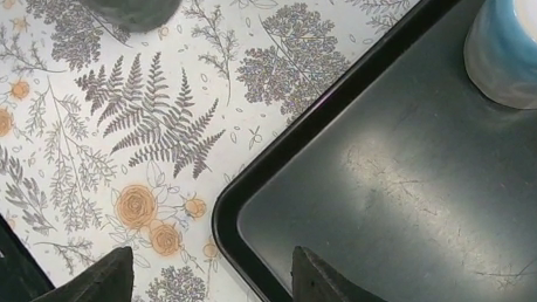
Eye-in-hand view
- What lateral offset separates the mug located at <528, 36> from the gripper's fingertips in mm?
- 172 mm to the right.
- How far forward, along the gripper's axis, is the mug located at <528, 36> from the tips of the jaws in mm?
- Around 147 mm to go.
